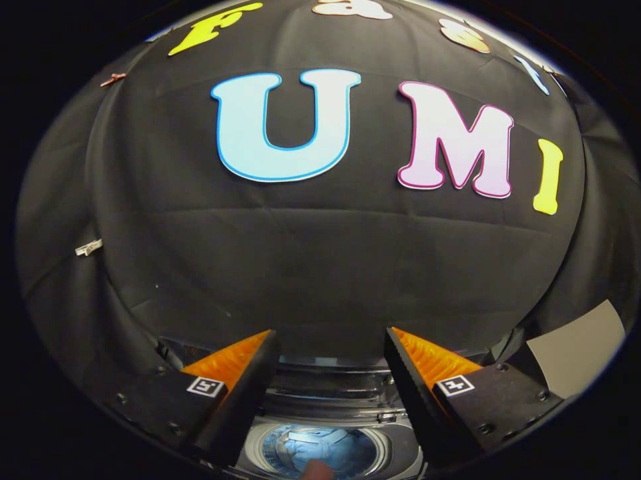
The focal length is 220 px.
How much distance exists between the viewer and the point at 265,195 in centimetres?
35.4

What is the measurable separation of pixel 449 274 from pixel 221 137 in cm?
54.0

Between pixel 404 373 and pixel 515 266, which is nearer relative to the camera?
pixel 404 373

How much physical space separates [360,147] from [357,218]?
0.137 m

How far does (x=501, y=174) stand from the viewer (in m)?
0.285

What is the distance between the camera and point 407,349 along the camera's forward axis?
108mm

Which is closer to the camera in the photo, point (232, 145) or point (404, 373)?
point (404, 373)

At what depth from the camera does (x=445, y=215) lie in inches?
13.51

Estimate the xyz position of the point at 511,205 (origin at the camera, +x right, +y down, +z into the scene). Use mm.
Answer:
(401, -87, 311)

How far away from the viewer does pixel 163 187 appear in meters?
0.357

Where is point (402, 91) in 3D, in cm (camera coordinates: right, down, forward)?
(12.6, -28.1, 24.5)

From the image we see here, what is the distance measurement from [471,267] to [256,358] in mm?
458

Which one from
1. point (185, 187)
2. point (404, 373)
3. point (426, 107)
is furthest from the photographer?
point (185, 187)

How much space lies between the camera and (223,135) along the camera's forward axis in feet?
0.993

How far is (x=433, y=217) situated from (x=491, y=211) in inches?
5.58

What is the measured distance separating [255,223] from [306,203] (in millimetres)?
102

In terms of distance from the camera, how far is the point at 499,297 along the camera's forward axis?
1.322 ft

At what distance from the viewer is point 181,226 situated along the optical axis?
1.284ft

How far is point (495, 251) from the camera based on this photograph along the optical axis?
0.359 metres

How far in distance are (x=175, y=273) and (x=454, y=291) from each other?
673 mm

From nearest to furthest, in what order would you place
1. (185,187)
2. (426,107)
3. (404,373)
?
1. (404,373)
2. (426,107)
3. (185,187)

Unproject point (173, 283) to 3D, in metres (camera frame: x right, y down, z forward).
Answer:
(-0.392, 0.127, 0.458)
